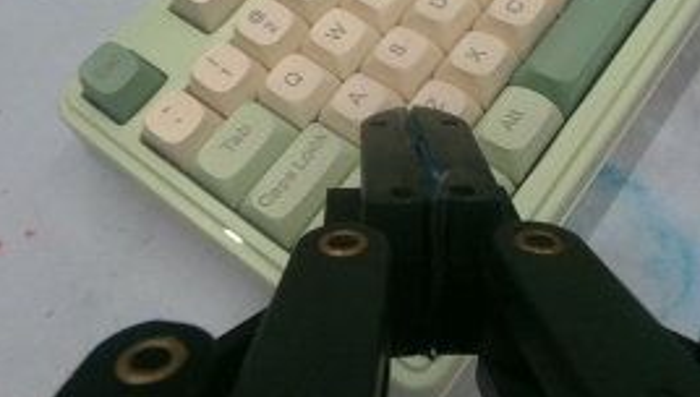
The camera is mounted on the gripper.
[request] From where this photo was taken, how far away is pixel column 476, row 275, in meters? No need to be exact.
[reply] 0.09 m
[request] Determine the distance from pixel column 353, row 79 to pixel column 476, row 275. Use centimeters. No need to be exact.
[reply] 8 cm
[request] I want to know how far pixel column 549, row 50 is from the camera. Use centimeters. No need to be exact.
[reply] 15 cm
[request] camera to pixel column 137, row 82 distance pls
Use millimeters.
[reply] 165 mm
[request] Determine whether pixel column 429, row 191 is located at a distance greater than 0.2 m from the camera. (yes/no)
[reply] no
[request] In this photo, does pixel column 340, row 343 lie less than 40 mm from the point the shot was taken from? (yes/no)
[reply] no
